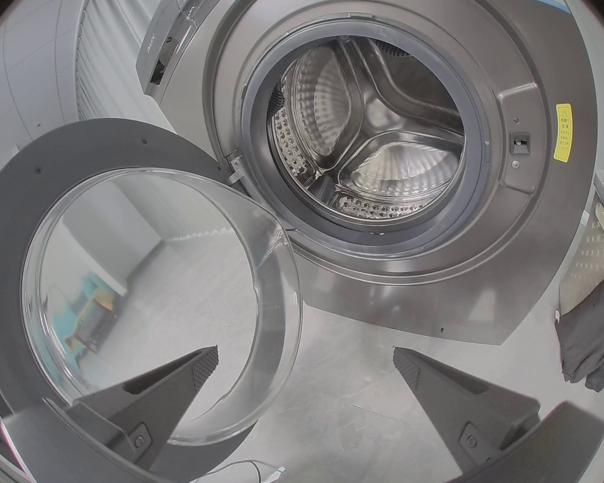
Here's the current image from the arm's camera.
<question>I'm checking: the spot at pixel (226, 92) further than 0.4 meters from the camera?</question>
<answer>no</answer>
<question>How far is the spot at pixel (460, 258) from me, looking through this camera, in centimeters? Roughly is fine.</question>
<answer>22</answer>
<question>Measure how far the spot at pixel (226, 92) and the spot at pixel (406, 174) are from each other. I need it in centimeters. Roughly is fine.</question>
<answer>41</answer>
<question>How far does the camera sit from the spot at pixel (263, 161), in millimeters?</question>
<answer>302</answer>
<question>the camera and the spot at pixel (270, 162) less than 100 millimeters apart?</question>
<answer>no</answer>
